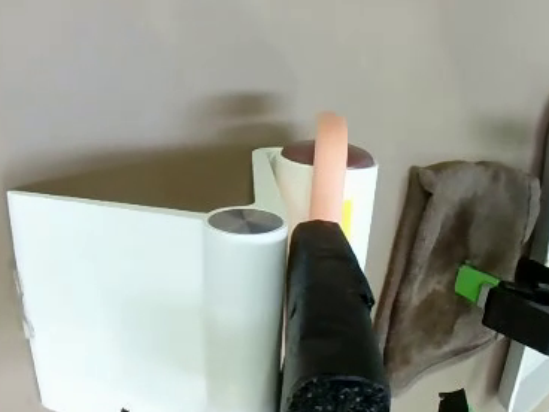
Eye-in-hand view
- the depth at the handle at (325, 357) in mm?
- 102 mm
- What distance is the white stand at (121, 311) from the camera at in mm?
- 187 mm
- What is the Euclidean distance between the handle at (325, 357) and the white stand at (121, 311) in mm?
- 108 mm
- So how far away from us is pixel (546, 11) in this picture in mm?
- 401 mm
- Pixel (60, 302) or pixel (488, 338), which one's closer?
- pixel (60, 302)
